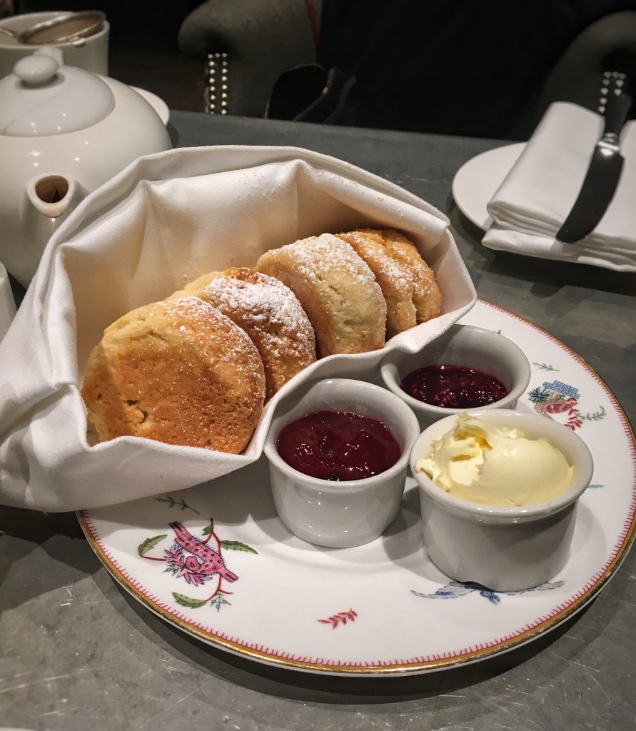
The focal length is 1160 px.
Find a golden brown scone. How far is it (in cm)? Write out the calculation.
Pixel: (175, 377)
Opposite edges: (86, 368), (263, 387)
Apparent span = √((263 - 86)² + (387 - 368)²) = 178 px
Actual span ≈ 6.6 cm
Depth = focal length · actual span / apparent span = 1160 · 6.6 / 178 = 43.0 cm
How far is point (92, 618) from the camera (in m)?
0.41
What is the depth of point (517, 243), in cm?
59.4
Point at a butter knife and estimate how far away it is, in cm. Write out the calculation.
Pixel: (599, 174)
Opposite edges: (574, 243), (627, 93)
Apparent span = √((627 - 574)² + (243 - 93)²) = 159 px
Actual span ≈ 8.5 cm
Depth = focal length · actual span / apparent span = 1160 · 8.5 / 159 = 62.0 cm
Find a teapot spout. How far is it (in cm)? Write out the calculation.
Pixel: (53, 195)
Opposite edges: (26, 194), (83, 196)
Apparent span = √((83 - 26)² + (196 - 194)²) = 57 px
Actual span ≈ 2.4 cm
Depth = focal length · actual span / apparent span = 1160 · 2.4 / 57 = 48.8 cm
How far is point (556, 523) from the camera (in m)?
0.40
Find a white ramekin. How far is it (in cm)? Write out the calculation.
Pixel: (502, 528)
Opposite edges: (447, 574), (574, 433)
Apparent span = √((574 - 447)² + (574 - 433)²) = 190 px
Actual span ≈ 6.6 cm
Depth = focal length · actual span / apparent span = 1160 · 6.6 / 190 = 40.3 cm
